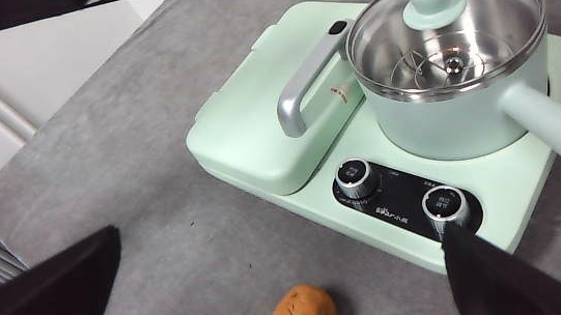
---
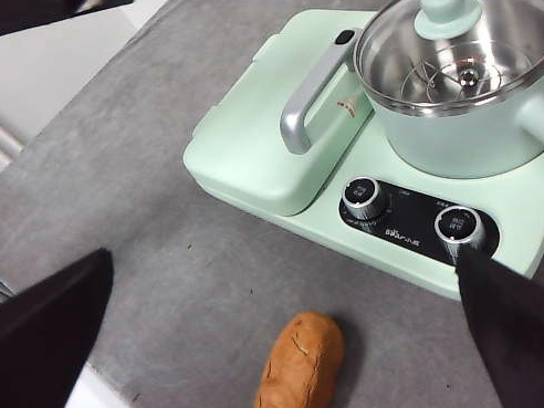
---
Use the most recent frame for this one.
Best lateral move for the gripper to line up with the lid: right.
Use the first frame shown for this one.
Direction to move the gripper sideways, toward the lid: right.
